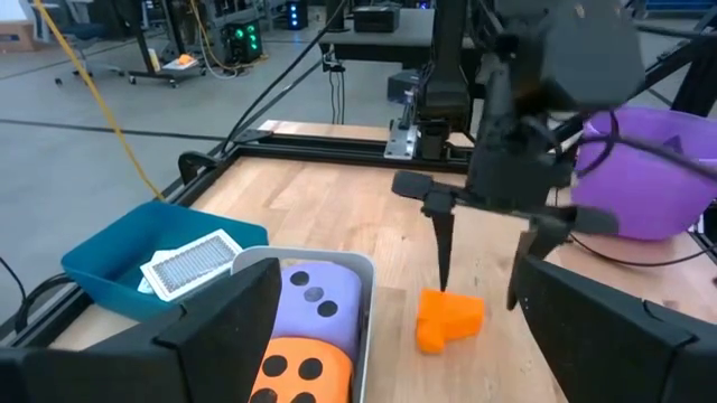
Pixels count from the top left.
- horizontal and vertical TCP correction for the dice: left: 5.2 centimeters / down: 12.2 centimeters
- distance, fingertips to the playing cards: 32.7 centimeters
